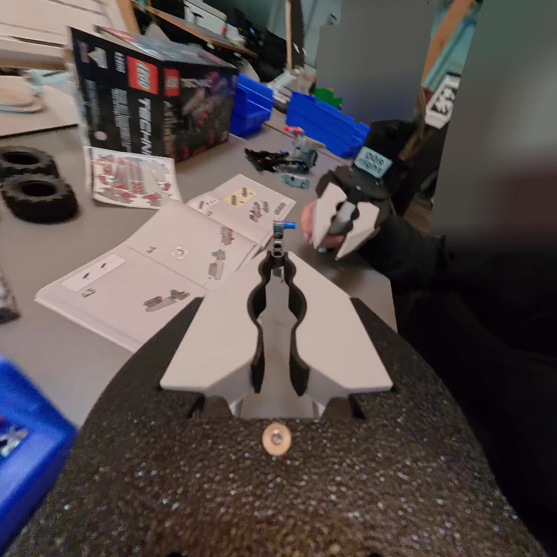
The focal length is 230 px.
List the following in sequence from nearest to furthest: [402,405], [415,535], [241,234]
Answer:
[415,535], [402,405], [241,234]

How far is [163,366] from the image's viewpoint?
6.9 cm

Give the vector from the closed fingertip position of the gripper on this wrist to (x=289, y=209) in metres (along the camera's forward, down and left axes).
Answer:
(0.291, -0.116, -0.021)

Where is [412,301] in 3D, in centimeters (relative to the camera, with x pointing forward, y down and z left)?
(39.6, 3.9, -22.7)

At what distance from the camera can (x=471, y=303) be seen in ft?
1.011

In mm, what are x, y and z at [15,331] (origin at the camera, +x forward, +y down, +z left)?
(169, 38, 190)

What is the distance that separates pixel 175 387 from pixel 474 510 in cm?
6.7

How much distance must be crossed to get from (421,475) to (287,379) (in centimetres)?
18.2

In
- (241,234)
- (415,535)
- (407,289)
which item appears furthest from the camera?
(407,289)

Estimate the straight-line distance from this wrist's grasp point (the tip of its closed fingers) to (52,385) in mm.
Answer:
173

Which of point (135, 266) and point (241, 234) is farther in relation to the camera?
point (241, 234)

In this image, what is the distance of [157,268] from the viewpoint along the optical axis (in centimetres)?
24.6

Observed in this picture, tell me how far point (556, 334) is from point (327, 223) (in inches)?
9.23

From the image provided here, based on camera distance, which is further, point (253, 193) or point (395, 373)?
point (253, 193)

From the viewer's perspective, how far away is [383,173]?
0.308 m

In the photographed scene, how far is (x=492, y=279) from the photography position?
290 millimetres

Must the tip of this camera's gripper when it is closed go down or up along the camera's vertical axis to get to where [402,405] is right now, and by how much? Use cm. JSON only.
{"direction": "down", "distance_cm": 4.7}

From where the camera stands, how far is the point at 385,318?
12.86 inches

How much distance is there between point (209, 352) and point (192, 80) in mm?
441

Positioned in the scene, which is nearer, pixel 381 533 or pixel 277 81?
pixel 381 533

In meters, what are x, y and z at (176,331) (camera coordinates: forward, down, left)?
(0.081, 0.018, 0.035)

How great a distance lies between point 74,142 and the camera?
350 mm

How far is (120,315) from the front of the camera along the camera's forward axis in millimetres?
201

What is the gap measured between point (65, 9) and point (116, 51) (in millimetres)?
117

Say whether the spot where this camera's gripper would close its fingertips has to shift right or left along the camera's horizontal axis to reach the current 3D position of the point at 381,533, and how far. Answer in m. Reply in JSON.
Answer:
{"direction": "right", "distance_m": 0.017}

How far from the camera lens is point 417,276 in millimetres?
402

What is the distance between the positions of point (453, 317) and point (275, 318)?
23.5 centimetres
